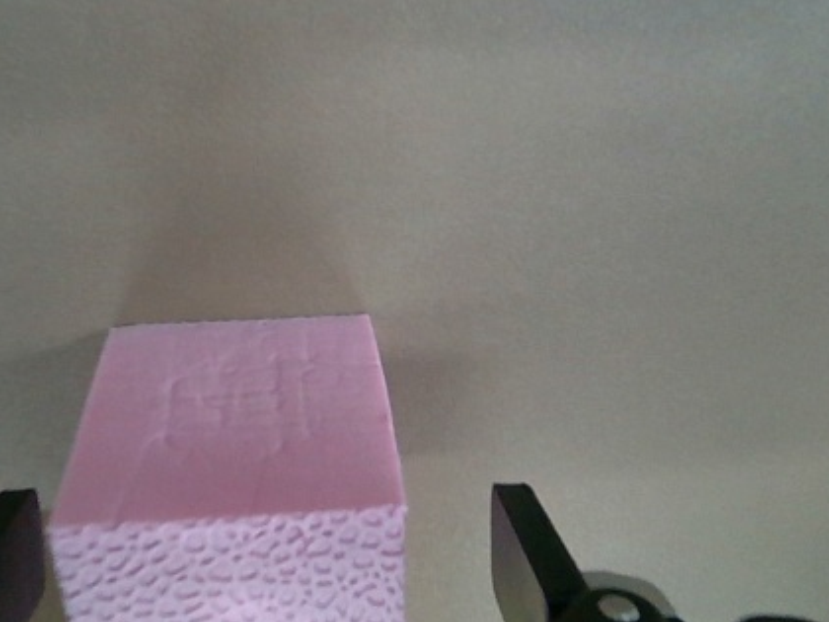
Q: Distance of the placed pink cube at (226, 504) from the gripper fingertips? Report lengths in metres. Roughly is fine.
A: 0.05 metres
